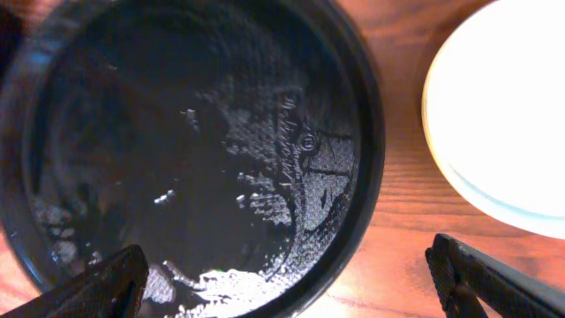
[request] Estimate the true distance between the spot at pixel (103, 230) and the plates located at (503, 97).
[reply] 373 millimeters.
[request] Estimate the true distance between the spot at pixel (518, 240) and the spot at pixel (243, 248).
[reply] 227 millimeters.
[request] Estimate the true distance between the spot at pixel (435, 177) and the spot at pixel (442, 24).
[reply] 136 millimeters.
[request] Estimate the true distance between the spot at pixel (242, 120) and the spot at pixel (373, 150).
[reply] 118 millimeters.
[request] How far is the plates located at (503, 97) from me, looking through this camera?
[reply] 235 millimeters.
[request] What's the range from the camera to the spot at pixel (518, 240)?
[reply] 230 millimeters.
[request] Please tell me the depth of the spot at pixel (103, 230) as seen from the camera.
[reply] 269 millimeters.
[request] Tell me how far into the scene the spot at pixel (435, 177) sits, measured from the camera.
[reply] 241 millimeters.
